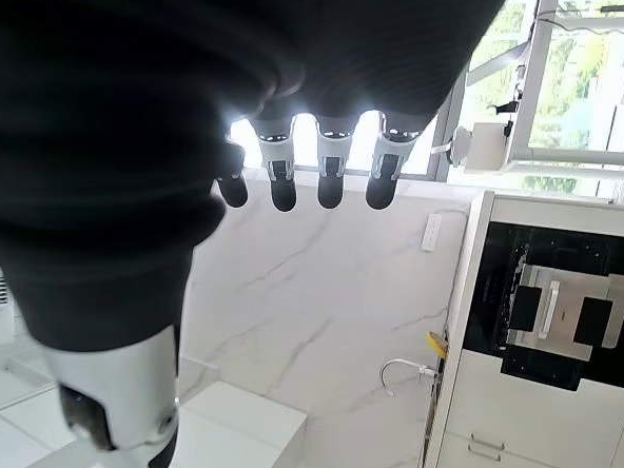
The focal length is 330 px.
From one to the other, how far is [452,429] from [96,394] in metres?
1.712

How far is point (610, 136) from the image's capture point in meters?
1.239

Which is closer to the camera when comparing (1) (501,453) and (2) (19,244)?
(2) (19,244)

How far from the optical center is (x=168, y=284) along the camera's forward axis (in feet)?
0.206

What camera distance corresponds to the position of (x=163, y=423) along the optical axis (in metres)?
0.071

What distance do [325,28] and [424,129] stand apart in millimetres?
60

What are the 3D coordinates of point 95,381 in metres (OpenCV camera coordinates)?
(-0.041, 0.028, 0.060)

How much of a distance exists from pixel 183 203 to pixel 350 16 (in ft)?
0.156

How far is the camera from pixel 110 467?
72mm

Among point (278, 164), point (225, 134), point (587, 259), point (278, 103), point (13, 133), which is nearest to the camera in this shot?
point (13, 133)

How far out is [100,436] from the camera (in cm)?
6.4

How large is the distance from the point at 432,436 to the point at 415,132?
1694 millimetres

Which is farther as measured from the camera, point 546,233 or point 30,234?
point 546,233

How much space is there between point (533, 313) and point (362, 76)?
4.422ft

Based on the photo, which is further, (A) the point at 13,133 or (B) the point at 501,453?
(B) the point at 501,453

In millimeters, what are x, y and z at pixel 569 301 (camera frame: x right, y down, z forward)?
(833, 221, 1099)

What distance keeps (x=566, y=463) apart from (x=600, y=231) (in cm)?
94.1

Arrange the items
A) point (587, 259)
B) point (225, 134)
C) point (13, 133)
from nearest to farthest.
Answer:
point (13, 133)
point (225, 134)
point (587, 259)

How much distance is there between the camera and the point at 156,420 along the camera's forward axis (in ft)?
0.224

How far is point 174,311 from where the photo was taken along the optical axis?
2.65 inches

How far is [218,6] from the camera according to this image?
48 millimetres

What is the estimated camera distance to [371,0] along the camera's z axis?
6.2 cm

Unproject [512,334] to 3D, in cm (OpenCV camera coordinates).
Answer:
(70.7, 35.7, 118.9)
